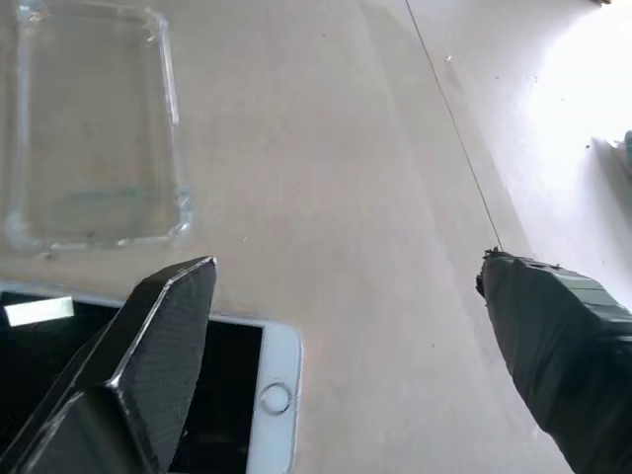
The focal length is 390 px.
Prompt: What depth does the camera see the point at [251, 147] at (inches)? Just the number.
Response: 7.3

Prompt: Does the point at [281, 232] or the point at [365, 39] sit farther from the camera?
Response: point at [365, 39]

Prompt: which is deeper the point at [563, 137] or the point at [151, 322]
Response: point at [563, 137]

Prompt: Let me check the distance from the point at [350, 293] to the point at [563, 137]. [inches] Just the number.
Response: 8.1

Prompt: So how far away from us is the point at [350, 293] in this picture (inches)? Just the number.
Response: 6.6

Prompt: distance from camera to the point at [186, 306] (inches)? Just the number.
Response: 3.2

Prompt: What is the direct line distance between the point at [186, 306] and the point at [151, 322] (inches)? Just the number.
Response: 0.6

